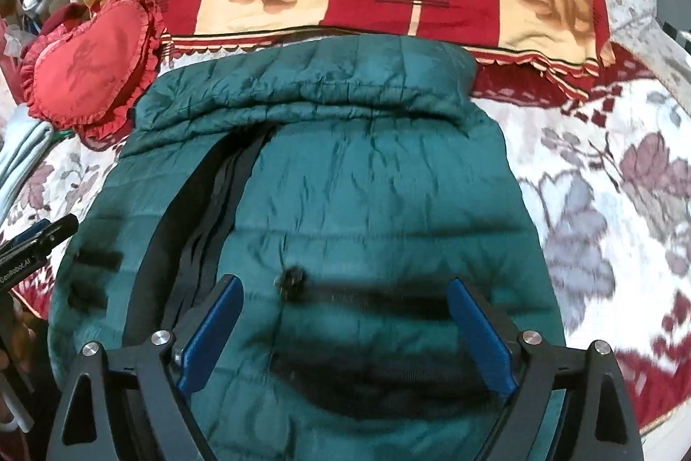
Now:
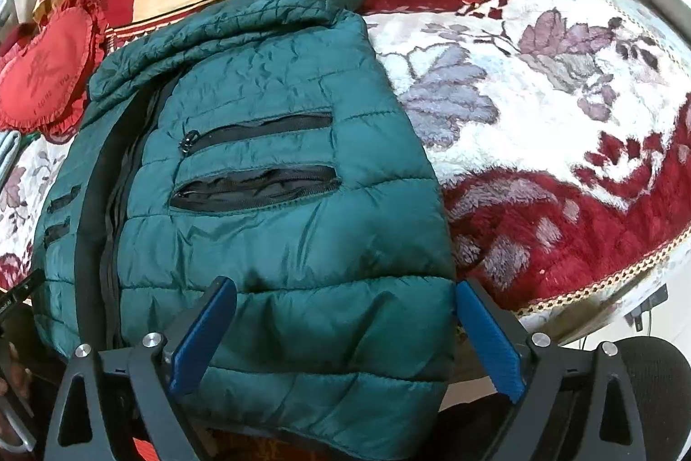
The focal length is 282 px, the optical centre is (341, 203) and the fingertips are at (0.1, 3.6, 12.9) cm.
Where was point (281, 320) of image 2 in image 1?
out of view
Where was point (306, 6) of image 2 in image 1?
[440, 96]
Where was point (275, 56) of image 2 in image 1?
[404, 166]
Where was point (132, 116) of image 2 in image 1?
[194, 192]
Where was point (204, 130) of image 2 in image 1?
[315, 273]
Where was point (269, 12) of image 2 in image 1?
[392, 92]
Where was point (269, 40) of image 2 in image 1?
[384, 125]
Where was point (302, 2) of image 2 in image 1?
[436, 88]
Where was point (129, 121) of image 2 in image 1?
[191, 199]
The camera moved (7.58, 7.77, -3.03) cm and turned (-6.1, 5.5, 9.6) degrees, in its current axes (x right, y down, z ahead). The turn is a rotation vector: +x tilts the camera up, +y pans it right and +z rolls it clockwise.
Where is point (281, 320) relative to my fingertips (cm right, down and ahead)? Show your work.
Match in image 1: out of view, so can't triangulate
Estimated depth ≈ 11.6 cm
Right of the camera ≈ -2.7 cm
Down from the camera ≈ 5.2 cm
Offset = (right, down, depth) − fingertips = (-2.7, 5.2, 11.6) − (0.1, 3.6, 12.9) = (-2.8, 1.6, -1.3) cm
If I closed now, would that point be between the fingertips? maybe
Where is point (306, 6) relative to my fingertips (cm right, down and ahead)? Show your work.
Match in image 1: (440, 96)
Lens distortion: too large to triangulate
Estimated depth ≈ 22.7 cm
Right of the camera ≈ -3.4 cm
Down from the camera ≈ -19.4 cm
Offset = (right, down, depth) − fingertips = (-3.4, -19.4, 22.7) − (0.1, 3.6, 12.9) = (-3.5, -23.0, 9.8) cm
If I closed now, would that point be between the fingertips? no
